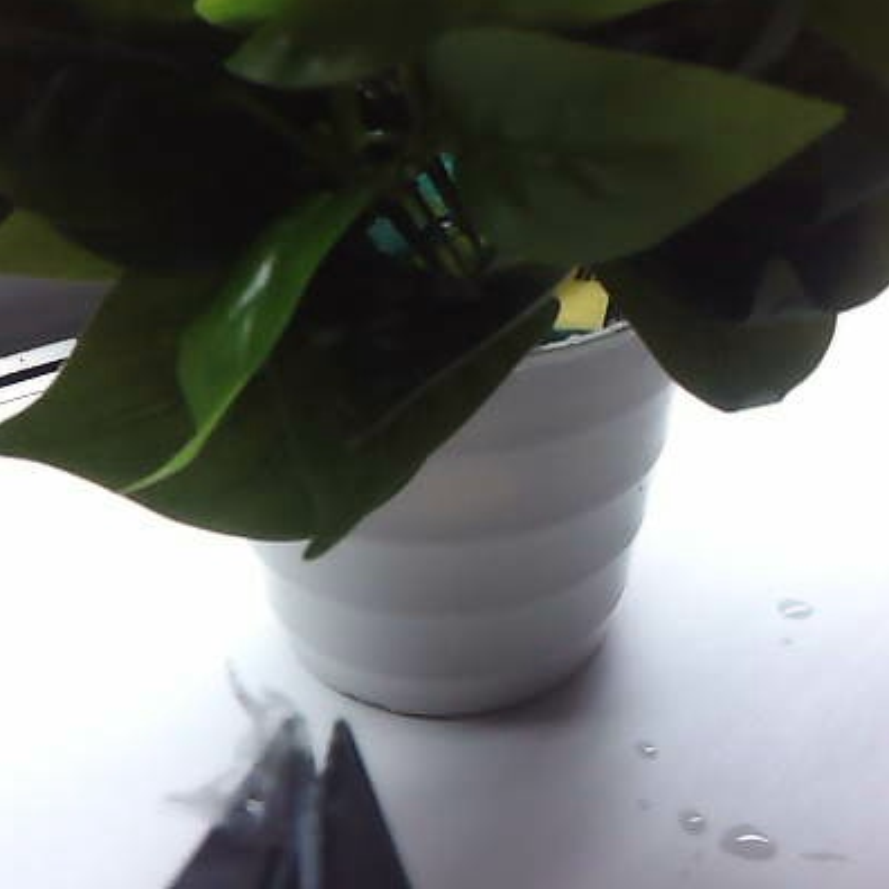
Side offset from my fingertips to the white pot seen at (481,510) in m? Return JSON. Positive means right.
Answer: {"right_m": 0.026}
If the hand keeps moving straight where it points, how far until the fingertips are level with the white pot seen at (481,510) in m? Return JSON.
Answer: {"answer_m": 0.142}
